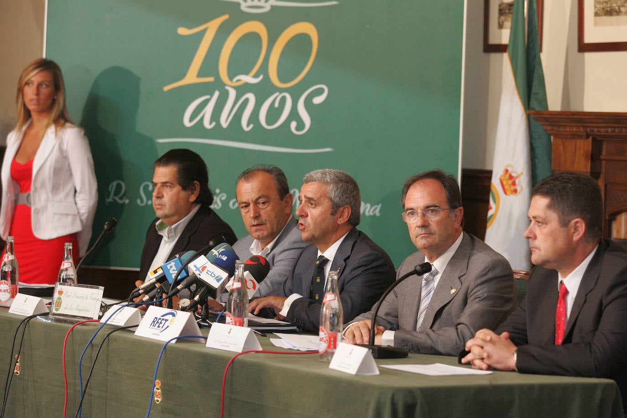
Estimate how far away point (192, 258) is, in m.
5.184
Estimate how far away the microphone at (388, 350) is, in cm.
428.1
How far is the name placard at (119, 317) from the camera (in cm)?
509.8
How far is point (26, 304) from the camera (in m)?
5.637
